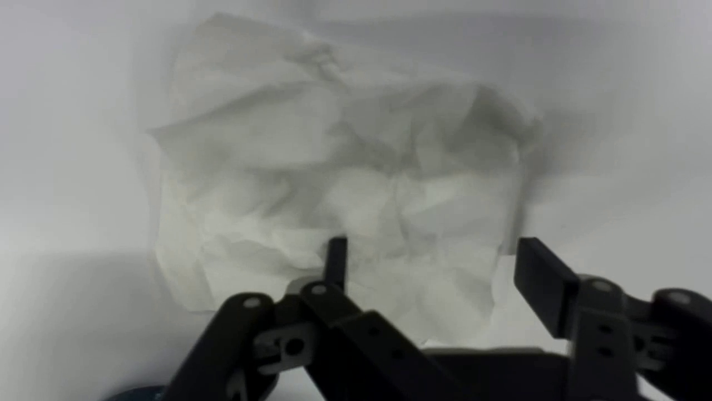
<question>How far back from the lens is the tissue at (334,177)? Give it in millimetres. Return JSON.</question>
<answer>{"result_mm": 153}</answer>
<question>So how far away from us is the surface at (652,60) in this picture? Give it in millimetres. Return JSON.</question>
<answer>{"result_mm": 145}</answer>
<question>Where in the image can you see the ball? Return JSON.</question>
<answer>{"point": null}</answer>
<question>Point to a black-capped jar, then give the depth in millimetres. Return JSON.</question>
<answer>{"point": null, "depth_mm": null}</answer>
